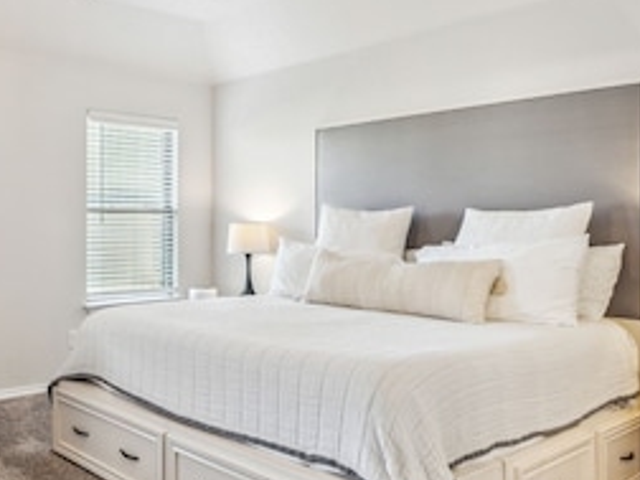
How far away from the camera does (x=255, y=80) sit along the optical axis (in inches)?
220

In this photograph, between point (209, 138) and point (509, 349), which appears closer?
point (509, 349)

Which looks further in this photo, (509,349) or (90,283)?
(90,283)

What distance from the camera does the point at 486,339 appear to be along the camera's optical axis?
3050 millimetres

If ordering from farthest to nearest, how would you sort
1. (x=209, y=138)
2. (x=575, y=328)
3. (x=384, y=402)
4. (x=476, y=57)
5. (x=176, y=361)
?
1. (x=209, y=138)
2. (x=476, y=57)
3. (x=575, y=328)
4. (x=176, y=361)
5. (x=384, y=402)

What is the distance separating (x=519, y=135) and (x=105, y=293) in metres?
3.06

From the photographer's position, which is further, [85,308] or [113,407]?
[85,308]

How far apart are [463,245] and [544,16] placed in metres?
1.32

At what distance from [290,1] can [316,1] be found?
173 millimetres

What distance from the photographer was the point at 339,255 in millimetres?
4062

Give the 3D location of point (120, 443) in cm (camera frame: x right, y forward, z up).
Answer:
(-93, 302, -95)

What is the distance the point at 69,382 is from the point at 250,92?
3064mm

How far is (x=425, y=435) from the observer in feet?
7.71

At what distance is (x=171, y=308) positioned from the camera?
11.5 feet

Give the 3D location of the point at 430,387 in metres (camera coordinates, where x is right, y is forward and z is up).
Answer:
(0.33, 2.45, -0.49)

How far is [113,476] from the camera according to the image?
307 centimetres

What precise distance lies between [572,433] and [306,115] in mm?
2923

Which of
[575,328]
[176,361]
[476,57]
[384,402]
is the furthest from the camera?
[476,57]

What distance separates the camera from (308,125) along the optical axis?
207 inches

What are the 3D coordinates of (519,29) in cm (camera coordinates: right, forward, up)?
(104, 431, 119)

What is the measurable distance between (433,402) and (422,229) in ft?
7.52

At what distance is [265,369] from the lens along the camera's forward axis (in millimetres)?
2596

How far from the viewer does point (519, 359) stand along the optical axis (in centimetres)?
291
